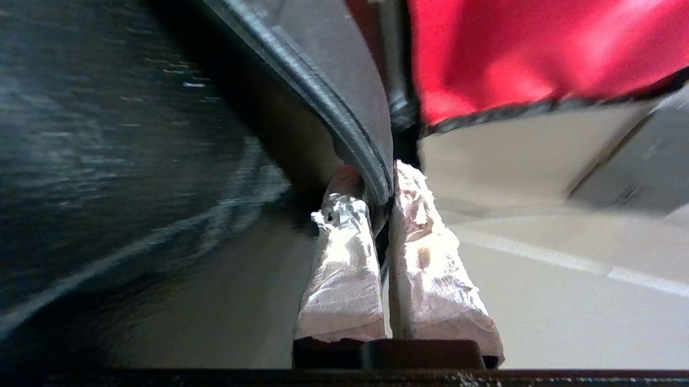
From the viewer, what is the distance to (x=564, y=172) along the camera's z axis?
40.3 cm

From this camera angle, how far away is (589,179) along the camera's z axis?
39.2cm

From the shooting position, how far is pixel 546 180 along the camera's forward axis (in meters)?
0.426
